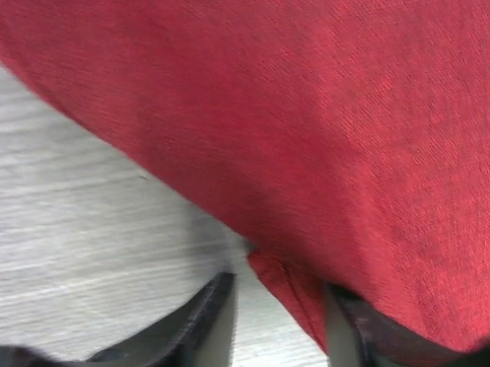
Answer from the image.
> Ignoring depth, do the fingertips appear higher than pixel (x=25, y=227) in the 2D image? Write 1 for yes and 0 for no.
0.
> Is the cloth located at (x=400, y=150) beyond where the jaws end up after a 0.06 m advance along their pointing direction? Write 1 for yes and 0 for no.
0
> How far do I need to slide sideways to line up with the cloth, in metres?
0.047 m right, more or less.
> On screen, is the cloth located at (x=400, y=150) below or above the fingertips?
In the image, the cloth located at (x=400, y=150) is above the fingertips.
